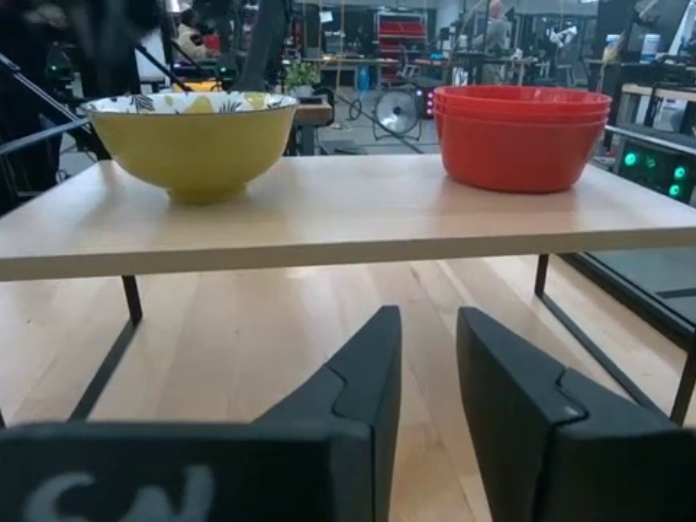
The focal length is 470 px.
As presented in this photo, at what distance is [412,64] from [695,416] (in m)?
2.713

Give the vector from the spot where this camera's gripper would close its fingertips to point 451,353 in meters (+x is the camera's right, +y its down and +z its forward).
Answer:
(0.069, 0.059, 0.281)

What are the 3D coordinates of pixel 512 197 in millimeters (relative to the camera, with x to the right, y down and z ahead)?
(110, -42, 305)

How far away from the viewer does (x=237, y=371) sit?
1.215 feet

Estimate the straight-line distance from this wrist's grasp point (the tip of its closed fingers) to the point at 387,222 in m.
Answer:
0.160

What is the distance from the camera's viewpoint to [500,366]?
76 mm

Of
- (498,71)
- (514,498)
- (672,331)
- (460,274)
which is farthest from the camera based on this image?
(498,71)

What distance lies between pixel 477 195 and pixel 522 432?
0.260 m

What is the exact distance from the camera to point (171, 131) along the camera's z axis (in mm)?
261

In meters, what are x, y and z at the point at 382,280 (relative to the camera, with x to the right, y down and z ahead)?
(0.038, 0.021, 0.508)

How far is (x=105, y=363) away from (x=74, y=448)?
39.0 cm

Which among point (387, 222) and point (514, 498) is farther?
point (387, 222)

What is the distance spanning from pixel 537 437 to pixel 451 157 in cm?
29.5

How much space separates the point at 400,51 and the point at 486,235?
2.727 metres

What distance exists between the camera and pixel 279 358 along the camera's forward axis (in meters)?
0.385

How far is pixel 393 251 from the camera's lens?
24.5 centimetres

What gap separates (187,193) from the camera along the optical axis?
29.1 centimetres

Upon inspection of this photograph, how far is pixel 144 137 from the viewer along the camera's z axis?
265mm

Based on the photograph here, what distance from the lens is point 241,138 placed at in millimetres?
272

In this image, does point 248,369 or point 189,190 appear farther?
point 248,369

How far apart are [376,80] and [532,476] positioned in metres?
2.868

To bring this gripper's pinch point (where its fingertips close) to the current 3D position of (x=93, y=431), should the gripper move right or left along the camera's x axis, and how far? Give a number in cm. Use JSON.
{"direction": "left", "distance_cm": 3.8}

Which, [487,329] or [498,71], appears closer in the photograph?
[487,329]

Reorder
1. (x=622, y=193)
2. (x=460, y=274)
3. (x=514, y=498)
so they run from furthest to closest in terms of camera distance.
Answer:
1. (x=460, y=274)
2. (x=622, y=193)
3. (x=514, y=498)

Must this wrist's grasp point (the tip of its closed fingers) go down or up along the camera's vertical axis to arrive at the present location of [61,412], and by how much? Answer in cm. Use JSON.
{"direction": "down", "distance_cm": 8.4}

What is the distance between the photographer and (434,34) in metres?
2.664

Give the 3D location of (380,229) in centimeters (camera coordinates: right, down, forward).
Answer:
(1.8, -1.7, 25.4)
